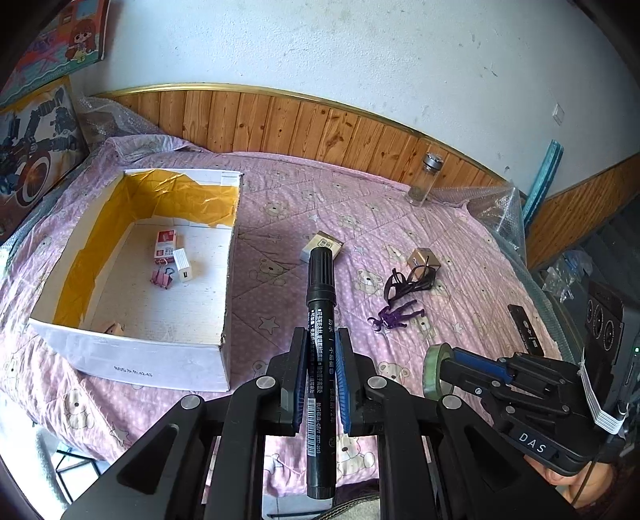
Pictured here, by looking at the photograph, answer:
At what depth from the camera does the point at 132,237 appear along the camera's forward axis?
0.351 m

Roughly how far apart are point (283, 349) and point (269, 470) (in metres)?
0.160

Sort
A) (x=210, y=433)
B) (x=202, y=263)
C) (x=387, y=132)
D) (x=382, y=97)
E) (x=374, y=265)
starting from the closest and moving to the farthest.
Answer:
(x=210, y=433) → (x=202, y=263) → (x=374, y=265) → (x=382, y=97) → (x=387, y=132)

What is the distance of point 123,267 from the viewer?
311mm

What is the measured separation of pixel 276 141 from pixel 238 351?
65.4 cm

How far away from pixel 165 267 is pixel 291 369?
1.150 feet

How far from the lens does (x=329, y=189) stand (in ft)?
2.184

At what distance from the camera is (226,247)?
40.8cm

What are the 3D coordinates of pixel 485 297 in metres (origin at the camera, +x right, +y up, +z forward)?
(0.419, -0.067, 0.520)

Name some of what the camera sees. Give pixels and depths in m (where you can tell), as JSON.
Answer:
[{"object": "white box", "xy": [224, 280]}, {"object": "pink binder clip", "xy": [162, 277], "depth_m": 0.314}, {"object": "bed", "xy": [460, 224], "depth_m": 0.805}, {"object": "black marker", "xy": [320, 320], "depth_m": 0.119}]

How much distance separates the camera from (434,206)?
83.8cm

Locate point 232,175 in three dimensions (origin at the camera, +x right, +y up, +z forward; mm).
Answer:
(-144, 157, 365)

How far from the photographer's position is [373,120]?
26.12 inches

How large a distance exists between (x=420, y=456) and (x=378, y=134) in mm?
837

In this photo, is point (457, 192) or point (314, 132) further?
point (457, 192)

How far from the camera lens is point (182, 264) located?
0.321 meters

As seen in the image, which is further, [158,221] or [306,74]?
[306,74]

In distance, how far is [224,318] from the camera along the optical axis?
185 mm
